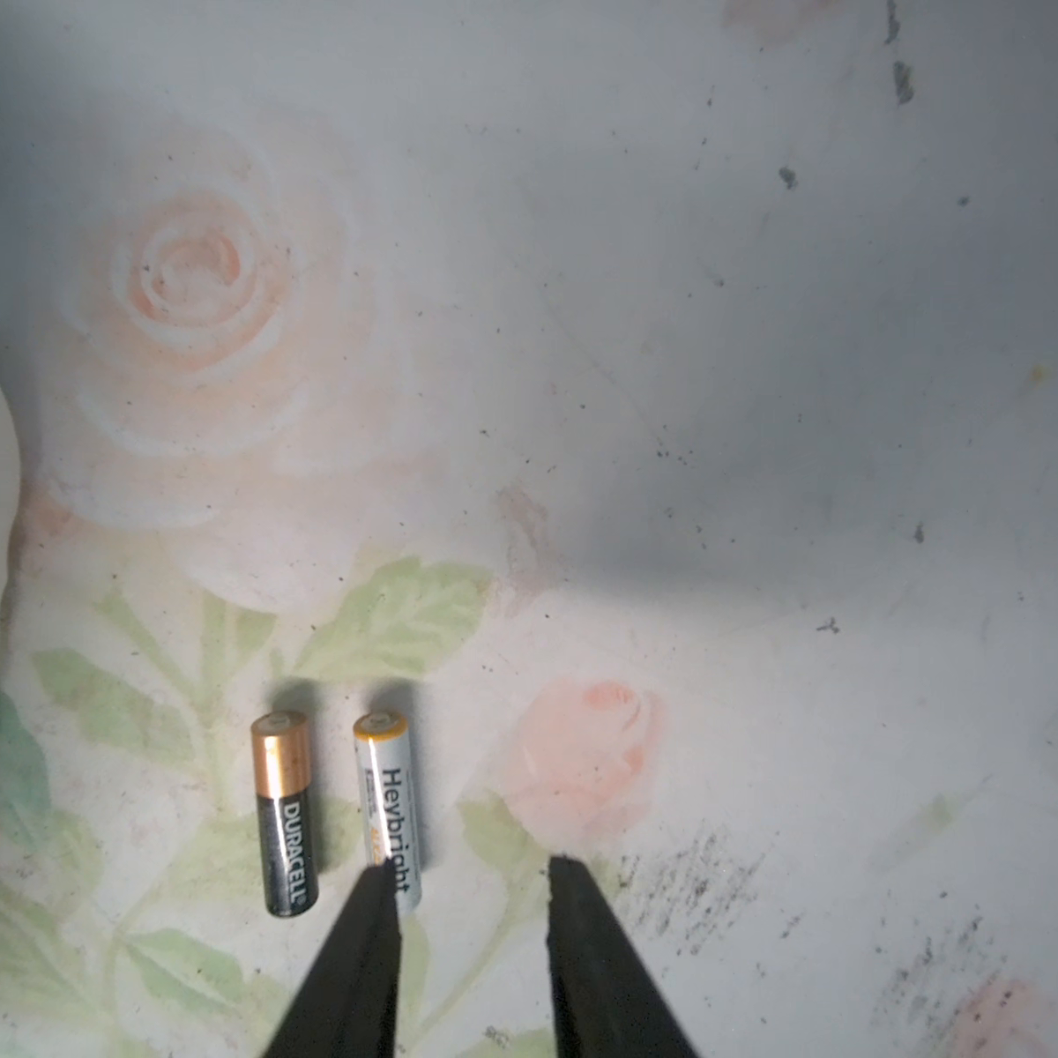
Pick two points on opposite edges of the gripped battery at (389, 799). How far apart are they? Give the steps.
Physical span: about 5.0 cm
Edges: (379, 710), (402, 912)
Span in the image = sqrt((402 - 379)^2 + (912 - 710)^2) = 203 px
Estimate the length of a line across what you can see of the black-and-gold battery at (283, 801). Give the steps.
Physical span: about 5.1 cm
Edges: (279, 710), (290, 916)
Span in the image = sqrt((290 - 279)^2 + (916 - 710)^2) = 206 px
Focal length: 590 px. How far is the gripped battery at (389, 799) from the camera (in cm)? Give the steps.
Depth = focal length * physical span / span in the image = 590 * 5.0 / 203 = 14.5 cm
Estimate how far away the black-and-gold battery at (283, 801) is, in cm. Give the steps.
Depth = focal length * physical span / span in the image = 590 * 5.1 / 206 = 14.6 cm
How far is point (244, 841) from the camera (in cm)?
16.5
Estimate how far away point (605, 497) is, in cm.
15.4
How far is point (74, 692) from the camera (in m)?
0.157
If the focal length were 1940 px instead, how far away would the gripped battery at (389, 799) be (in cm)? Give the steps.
Depth = focal length * physical span / span in the image = 1940 * 5.0 / 203 = 47.8 cm
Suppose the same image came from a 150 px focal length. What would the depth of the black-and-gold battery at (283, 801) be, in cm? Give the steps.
Depth = focal length * physical span / span in the image = 150 * 5.1 / 206 = 3.7 cm
